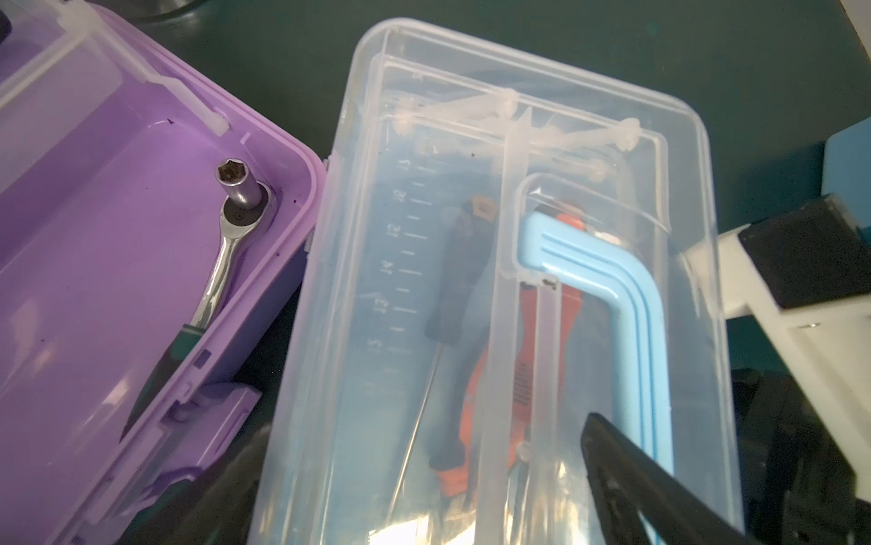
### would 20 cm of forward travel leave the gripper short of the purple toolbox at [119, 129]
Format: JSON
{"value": false}

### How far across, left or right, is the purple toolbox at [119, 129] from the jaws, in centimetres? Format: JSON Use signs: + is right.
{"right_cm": -19.7}

